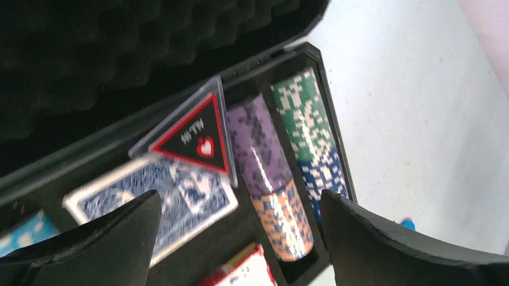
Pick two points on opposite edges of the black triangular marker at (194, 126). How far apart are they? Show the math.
True size ≈ 5.2 cm
Edge pixels: (184, 162), (207, 82)
Size in the image = √((207 − 184)² + (162 − 82)²) = 83 px
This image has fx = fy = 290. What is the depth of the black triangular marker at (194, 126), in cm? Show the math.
Depth = focal length × true size ÷ size in the image = 290 × 5.2 ÷ 83 = 18.2 cm
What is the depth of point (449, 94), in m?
0.456
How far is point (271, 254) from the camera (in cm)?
24.5
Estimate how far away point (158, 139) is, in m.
0.170
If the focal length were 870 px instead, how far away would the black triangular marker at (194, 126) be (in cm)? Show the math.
Depth = focal length × true size ÷ size in the image = 870 × 5.2 ÷ 83 = 54.5 cm
